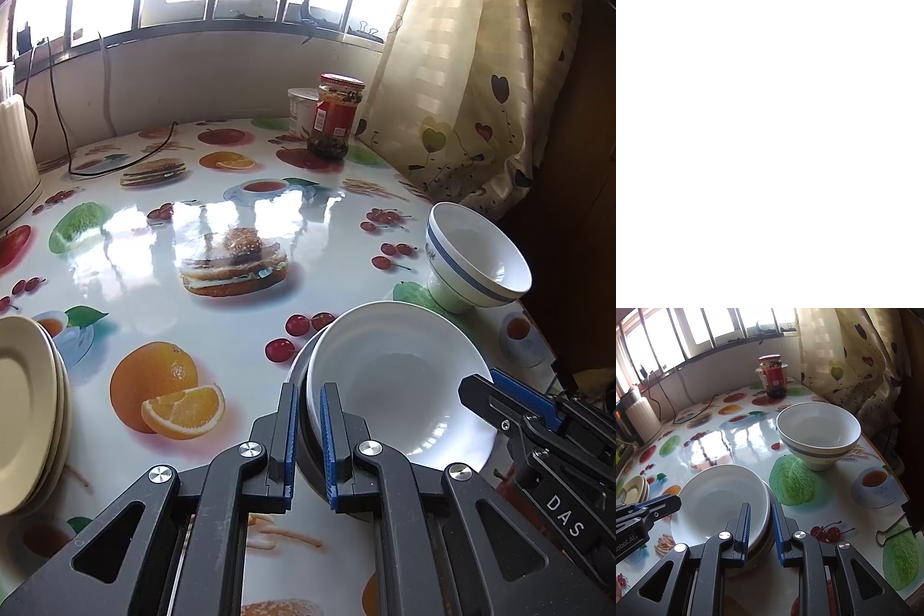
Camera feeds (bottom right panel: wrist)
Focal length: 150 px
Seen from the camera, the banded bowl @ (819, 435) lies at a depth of 8.2 in.
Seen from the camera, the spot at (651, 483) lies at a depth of 10.3 in.
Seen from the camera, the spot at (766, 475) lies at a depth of 8.7 in.
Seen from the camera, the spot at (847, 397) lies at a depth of 17.2 in.
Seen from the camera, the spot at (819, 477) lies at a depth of 8.0 in.
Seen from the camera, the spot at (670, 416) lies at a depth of 23.0 in.
